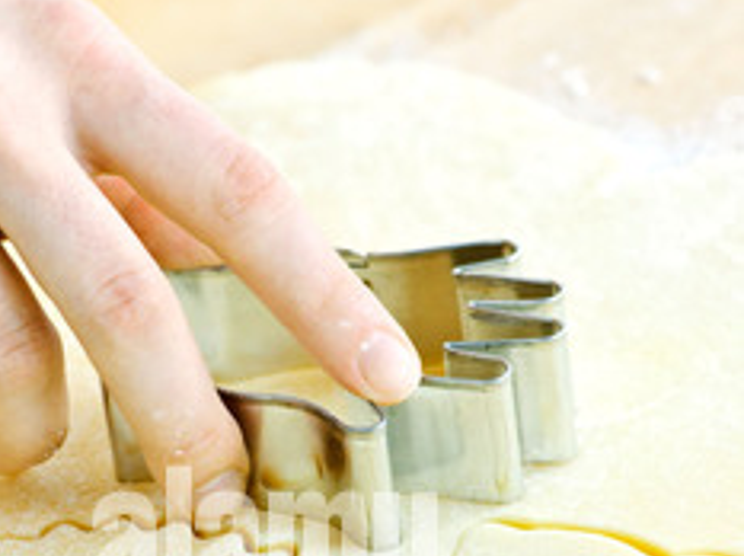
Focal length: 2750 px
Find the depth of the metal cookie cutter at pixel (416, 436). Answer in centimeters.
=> 52.5 centimeters
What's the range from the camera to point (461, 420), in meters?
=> 0.521 meters
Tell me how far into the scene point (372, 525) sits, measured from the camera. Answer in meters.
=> 0.516 meters
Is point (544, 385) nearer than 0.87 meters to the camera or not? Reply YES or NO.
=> YES
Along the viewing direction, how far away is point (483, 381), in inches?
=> 20.3 inches
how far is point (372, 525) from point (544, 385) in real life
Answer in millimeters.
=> 46 millimeters
